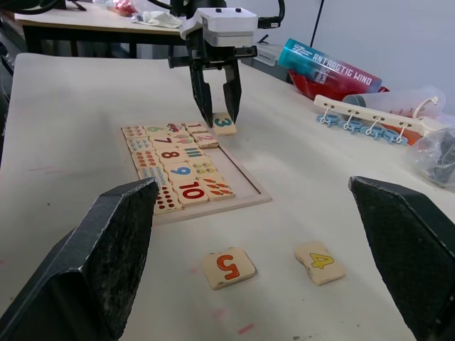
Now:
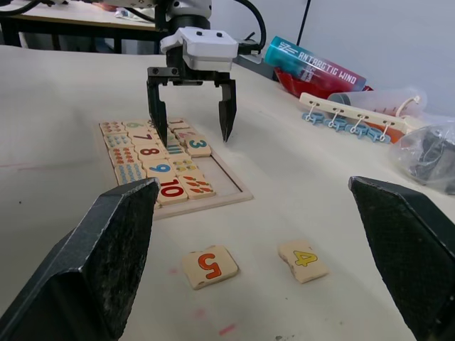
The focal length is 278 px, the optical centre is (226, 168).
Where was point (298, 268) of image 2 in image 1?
[314, 270]
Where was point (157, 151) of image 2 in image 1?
[177, 154]
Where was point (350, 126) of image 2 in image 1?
[365, 128]
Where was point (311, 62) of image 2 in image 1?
[325, 63]
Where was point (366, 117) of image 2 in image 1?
[382, 119]
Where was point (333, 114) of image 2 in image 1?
[348, 116]
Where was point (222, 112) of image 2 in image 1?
moved
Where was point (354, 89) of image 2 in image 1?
[369, 91]
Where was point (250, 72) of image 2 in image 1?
[264, 74]
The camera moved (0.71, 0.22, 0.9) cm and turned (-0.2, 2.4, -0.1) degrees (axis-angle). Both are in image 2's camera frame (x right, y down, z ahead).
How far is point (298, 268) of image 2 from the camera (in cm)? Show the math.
Match in image 1: (314, 270)
Lens distortion: small
With the camera's turn undone = (314, 270) rotated by (0.2, -2.4, 0.1) degrees = (301, 268)
Disparity in x = 301 − 298 = 3 px, too small to triangulate
Depth by eye ≈ 20.9 cm
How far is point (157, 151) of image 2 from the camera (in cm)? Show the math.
Match in image 1: (177, 154)
Lens distortion: small
With the camera's turn undone = (177, 154) rotated by (0.2, -2.4, 0.1) degrees = (165, 153)
Disparity in x = 165 − 157 = 8 px, too small to triangulate
Depth by eye ≈ 32.0 cm
